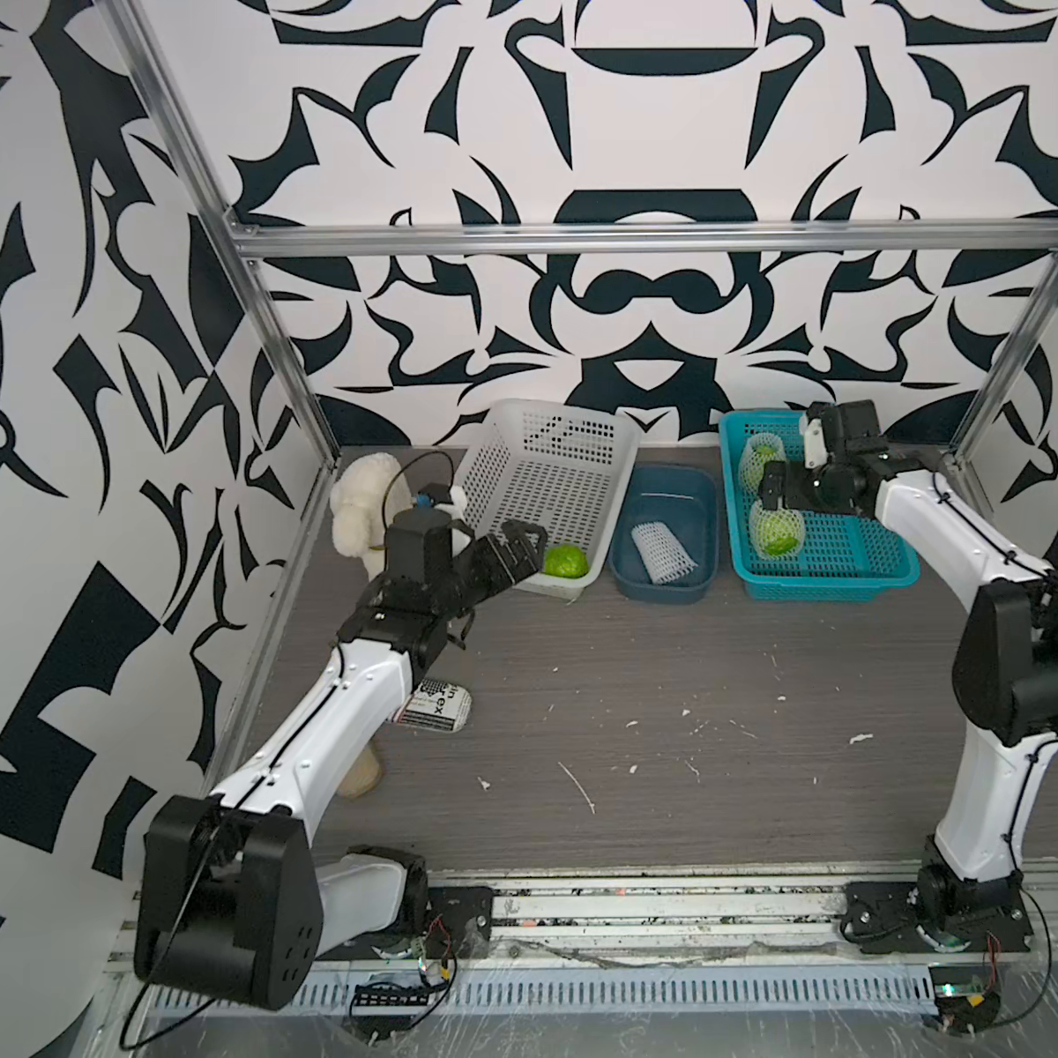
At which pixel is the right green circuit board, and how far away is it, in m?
(964, 1000), 0.715 m
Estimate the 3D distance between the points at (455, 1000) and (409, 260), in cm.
94.5
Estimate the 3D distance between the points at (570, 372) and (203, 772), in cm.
80.0
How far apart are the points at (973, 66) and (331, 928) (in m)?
1.117
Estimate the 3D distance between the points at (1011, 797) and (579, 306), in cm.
84.9
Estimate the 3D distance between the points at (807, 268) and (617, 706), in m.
0.702
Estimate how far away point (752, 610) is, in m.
1.022
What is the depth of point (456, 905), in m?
0.762
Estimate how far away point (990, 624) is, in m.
0.525
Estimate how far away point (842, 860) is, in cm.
80.7
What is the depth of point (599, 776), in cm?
86.8
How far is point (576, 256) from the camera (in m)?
0.984
